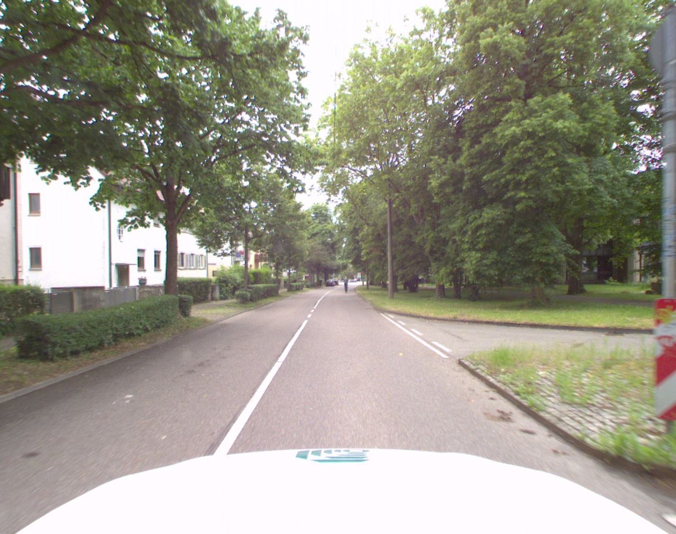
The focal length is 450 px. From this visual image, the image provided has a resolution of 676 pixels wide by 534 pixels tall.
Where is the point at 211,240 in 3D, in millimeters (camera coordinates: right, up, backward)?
(-7503, 1505, -26521)

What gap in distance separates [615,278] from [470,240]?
2881 cm

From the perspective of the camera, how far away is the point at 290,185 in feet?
46.9

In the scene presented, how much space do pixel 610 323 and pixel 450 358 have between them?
708cm

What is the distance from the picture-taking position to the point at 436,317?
17.3 m

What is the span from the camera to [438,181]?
1989cm

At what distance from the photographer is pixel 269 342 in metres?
11.2

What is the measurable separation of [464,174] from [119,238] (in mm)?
18739

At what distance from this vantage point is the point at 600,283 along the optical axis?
41.1 m

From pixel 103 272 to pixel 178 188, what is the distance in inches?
347

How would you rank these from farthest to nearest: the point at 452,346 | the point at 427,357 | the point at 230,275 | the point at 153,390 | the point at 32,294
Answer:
the point at 230,275, the point at 32,294, the point at 452,346, the point at 427,357, the point at 153,390

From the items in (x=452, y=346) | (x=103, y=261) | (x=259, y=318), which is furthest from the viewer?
(x=103, y=261)

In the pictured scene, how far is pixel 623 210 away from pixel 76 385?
19.5 meters

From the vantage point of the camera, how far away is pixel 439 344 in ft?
34.3

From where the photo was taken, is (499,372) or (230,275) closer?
(499,372)

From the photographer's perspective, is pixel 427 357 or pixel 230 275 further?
pixel 230 275

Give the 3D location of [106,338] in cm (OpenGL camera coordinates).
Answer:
(-480, -145, -922)

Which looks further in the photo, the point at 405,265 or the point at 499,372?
the point at 405,265

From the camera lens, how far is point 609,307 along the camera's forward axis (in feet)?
59.3

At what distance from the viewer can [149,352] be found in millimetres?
9691

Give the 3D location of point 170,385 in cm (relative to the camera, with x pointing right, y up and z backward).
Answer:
(-248, -172, -656)

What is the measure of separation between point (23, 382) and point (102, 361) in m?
2.05

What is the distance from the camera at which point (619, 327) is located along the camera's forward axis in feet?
41.4
